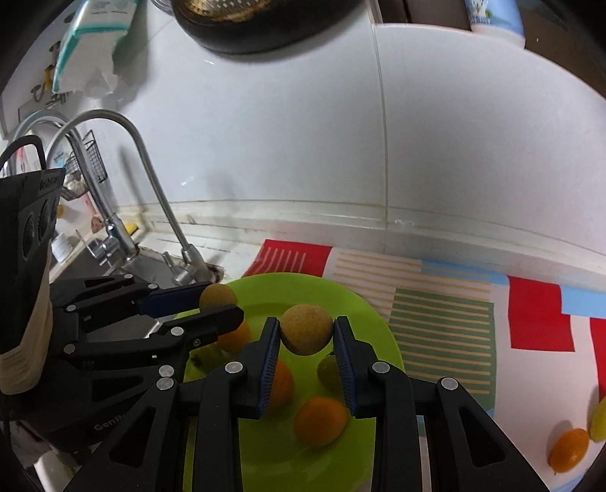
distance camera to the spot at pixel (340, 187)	9.3 in.
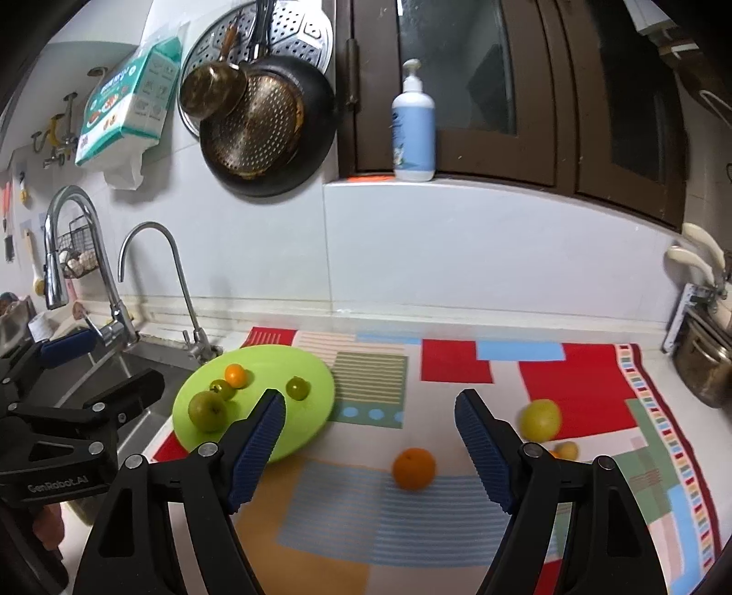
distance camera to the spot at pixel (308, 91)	10.4 in.
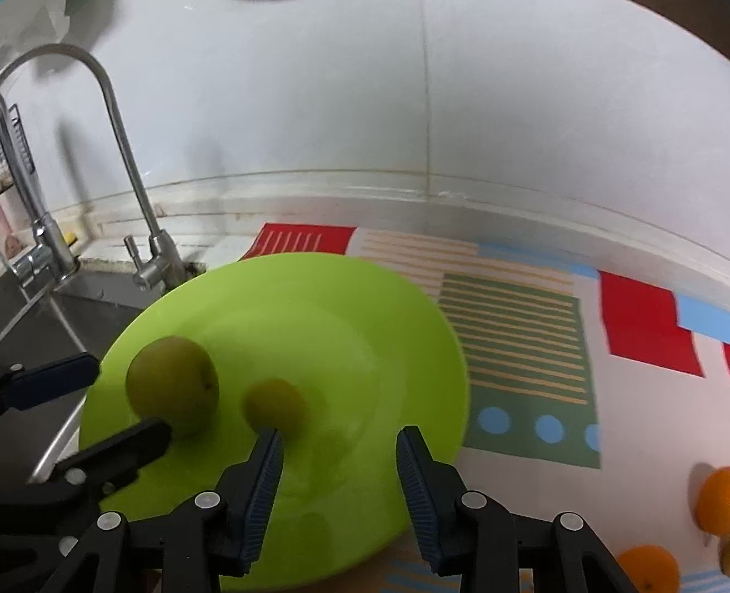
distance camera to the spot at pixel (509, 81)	7.7 in.
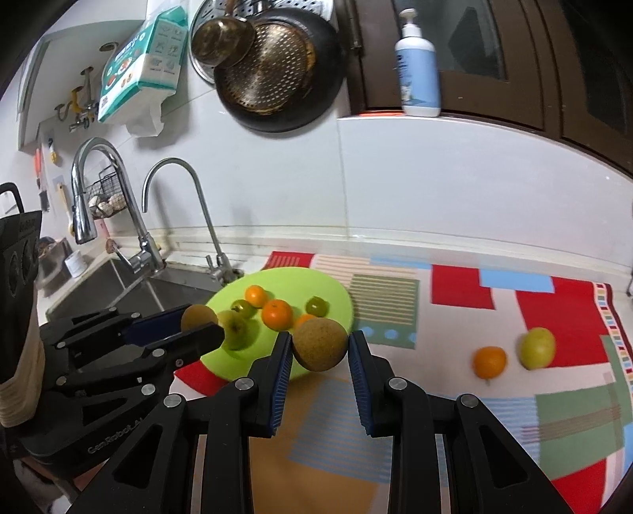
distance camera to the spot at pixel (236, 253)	20.2 in.
